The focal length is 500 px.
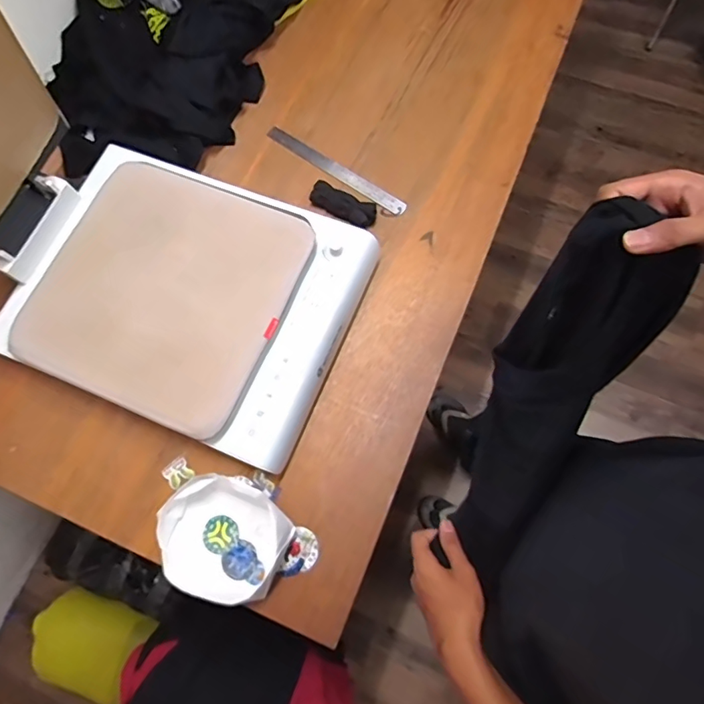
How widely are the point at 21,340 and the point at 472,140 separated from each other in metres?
0.897

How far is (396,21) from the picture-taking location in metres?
1.047

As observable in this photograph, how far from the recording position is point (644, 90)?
77.10 inches

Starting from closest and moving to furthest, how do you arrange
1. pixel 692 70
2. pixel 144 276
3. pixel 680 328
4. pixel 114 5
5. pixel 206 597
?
1. pixel 206 597
2. pixel 144 276
3. pixel 114 5
4. pixel 680 328
5. pixel 692 70

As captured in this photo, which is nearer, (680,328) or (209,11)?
(209,11)

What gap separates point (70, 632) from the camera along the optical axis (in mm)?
1365

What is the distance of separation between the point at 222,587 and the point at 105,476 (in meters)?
0.272

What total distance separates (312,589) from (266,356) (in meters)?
0.359

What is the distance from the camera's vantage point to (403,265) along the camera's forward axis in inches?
36.18

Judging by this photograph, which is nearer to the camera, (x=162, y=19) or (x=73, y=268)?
(x=73, y=268)

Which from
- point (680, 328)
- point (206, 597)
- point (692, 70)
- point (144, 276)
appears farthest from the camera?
point (692, 70)

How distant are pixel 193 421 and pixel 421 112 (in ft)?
2.461

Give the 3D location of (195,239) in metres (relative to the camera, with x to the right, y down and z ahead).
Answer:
(-0.253, -0.182, 0.809)

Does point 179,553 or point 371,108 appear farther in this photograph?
point 371,108

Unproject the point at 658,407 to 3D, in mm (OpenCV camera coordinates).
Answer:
(971, 177, 1592)

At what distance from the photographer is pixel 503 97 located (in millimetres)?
1036

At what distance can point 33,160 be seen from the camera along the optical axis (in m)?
0.826

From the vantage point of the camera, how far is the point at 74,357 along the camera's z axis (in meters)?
0.762

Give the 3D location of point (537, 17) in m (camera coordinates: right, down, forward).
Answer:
(0.399, -0.719, 1.080)

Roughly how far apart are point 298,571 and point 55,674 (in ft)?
3.284

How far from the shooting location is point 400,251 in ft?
3.042

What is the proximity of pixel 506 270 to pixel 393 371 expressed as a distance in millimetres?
1044

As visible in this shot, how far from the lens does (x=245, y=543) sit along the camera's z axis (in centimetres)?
77.3
